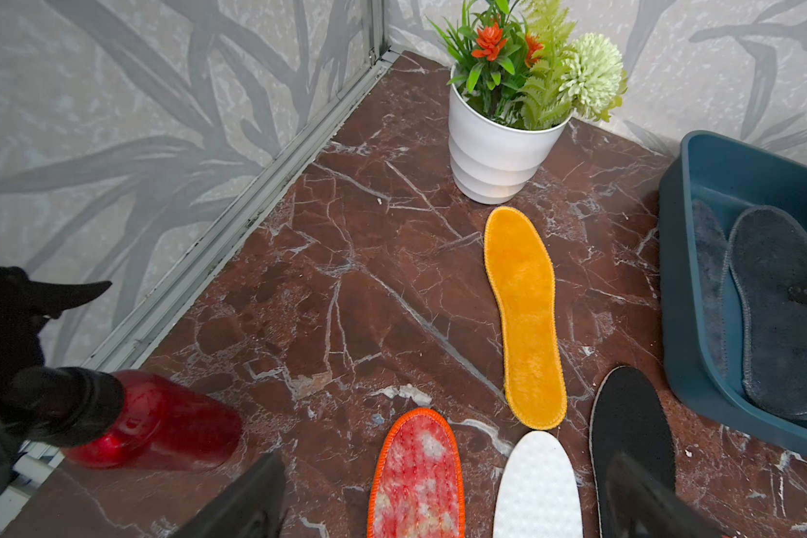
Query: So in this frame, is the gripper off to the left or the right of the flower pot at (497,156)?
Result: left
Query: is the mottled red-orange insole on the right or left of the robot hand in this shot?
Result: left
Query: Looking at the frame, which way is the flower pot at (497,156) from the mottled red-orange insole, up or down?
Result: up
